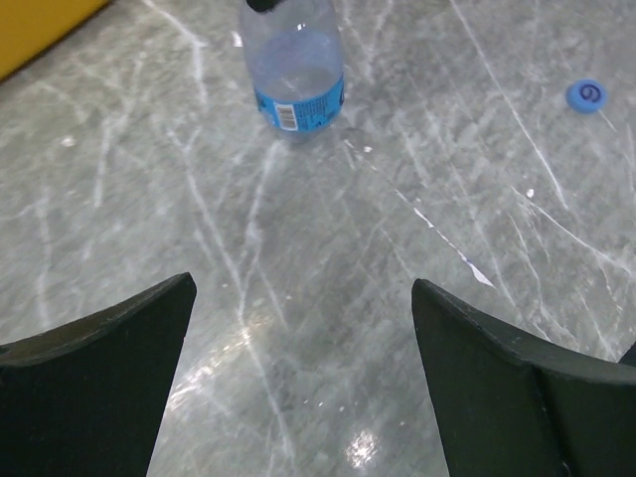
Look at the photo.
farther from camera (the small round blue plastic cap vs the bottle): the small round blue plastic cap
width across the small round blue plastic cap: 4 centimeters
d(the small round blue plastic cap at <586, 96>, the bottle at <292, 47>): 28 centimeters
